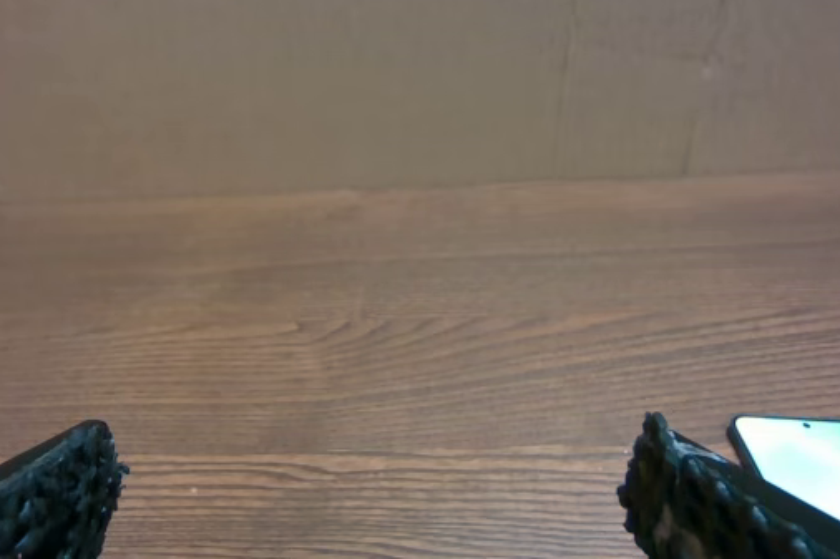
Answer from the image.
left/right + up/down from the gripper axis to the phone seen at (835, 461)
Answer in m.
0.227 metres to the right, 0.134 metres down
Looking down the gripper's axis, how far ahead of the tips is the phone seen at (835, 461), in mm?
around 125 millimetres
